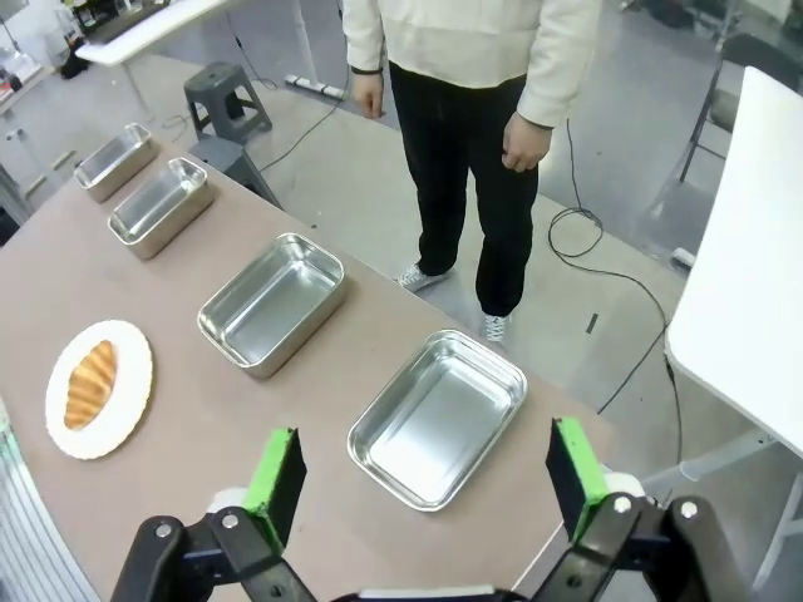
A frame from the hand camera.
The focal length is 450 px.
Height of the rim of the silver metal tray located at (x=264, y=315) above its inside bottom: 5cm
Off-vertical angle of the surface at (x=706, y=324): 89°
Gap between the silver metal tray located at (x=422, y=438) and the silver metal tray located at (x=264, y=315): 12cm
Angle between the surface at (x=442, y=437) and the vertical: 89°
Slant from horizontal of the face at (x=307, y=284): 4°
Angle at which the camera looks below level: 58°
